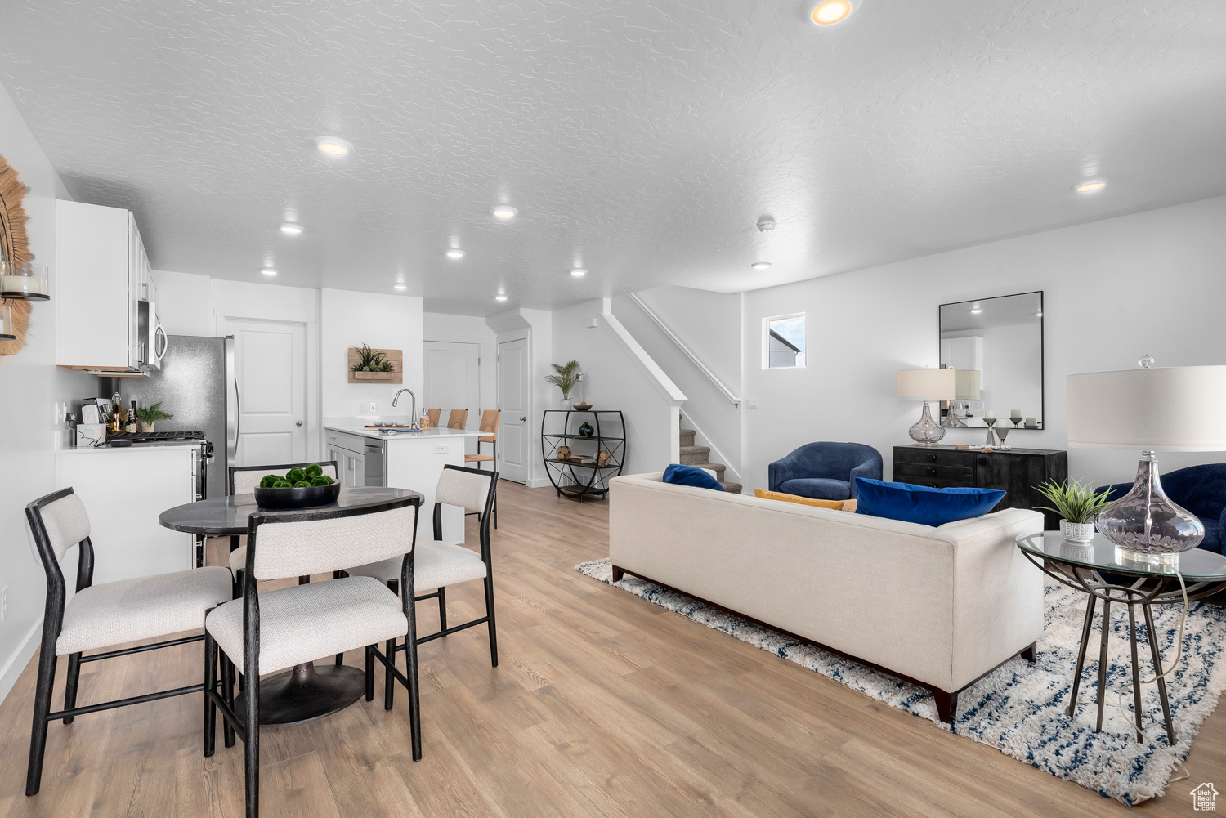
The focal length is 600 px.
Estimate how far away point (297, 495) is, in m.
2.10
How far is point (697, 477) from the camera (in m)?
3.29
